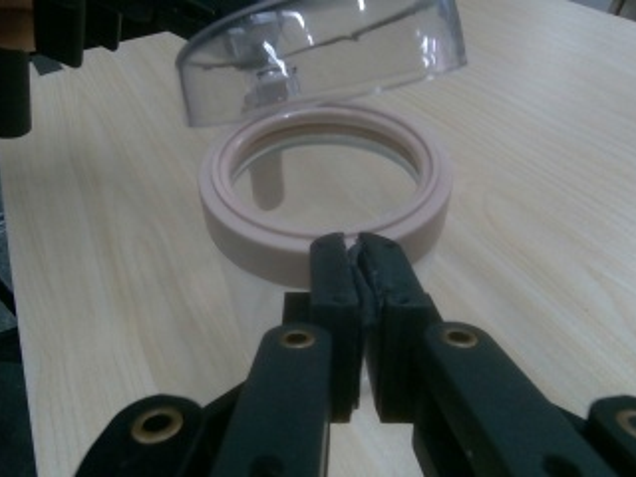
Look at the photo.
Depth of the spot at x=201, y=146 minus depth of the spot at x=324, y=334?
23.5 cm
I'd like to know the distance between the spot at x=201, y=146 and the spot at x=454, y=446.
27.9 cm
What is the distance between the camera and the spot at x=454, y=446?
6.3 cm
Which lies at the greater depth: the spot at x=185, y=233 or the spot at x=217, y=362?
The spot at x=185, y=233
How much distance separates the camera from the spot at x=344, y=287?
7.9 cm
Would you say the spot at x=96, y=112 sits under 20 cm away from the camera? (Y/N)
N
